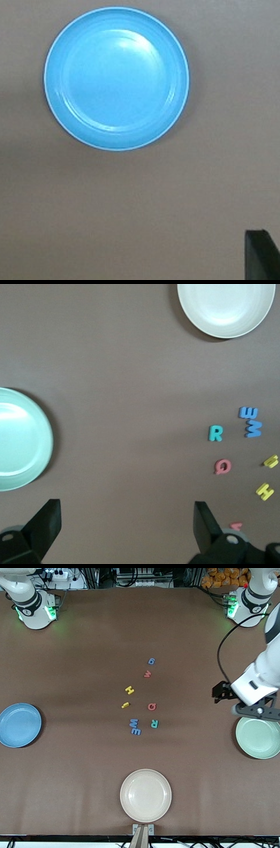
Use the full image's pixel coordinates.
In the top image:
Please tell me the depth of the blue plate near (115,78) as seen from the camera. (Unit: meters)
0.626 meters, roughly.
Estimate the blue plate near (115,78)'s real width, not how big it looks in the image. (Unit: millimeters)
I'd say 198 millimeters.
